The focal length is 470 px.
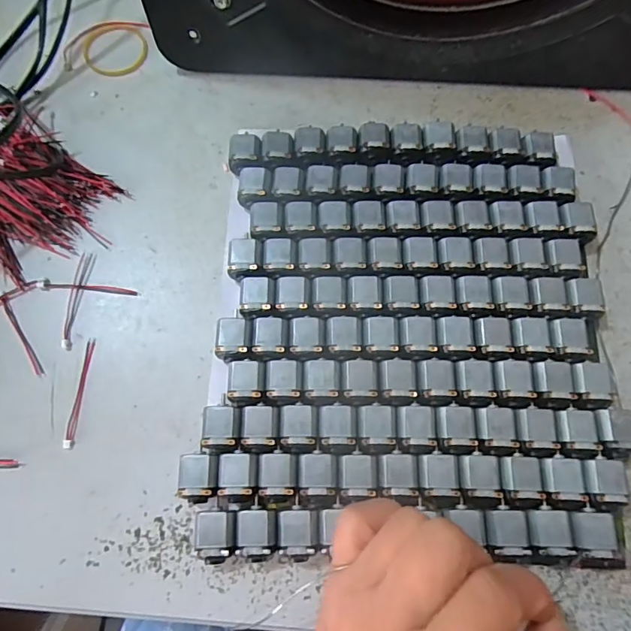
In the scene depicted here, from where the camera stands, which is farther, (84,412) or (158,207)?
(158,207)

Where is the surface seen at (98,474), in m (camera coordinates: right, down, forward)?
(-0.114, 0.083, 0.247)

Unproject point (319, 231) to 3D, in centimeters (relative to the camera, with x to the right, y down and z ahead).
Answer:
(0.2, -4.8, 26.9)

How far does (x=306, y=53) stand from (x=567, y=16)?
0.153 metres

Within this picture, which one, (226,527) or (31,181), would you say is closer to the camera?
(226,527)

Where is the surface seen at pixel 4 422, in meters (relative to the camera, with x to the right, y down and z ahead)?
(-0.167, 0.057, 0.254)

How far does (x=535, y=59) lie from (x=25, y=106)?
32.9 centimetres

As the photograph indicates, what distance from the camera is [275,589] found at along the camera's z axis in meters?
0.228

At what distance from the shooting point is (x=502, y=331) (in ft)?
0.815

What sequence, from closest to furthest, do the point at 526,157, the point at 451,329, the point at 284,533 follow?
the point at 284,533, the point at 451,329, the point at 526,157

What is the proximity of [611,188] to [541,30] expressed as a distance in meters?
0.102

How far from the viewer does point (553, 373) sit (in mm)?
240

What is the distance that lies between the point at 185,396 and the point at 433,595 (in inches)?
6.17

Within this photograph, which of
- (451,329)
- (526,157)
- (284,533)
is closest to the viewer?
(284,533)

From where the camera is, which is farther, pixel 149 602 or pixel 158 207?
pixel 158 207

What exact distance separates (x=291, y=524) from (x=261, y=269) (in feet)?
0.432

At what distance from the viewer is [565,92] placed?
31.0 cm

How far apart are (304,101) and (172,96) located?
89 mm

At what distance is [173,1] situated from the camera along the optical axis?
279mm

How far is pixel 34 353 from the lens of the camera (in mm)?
267

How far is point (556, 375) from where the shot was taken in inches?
9.44

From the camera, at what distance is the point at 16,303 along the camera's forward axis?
0.903 feet

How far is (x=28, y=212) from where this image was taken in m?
0.283
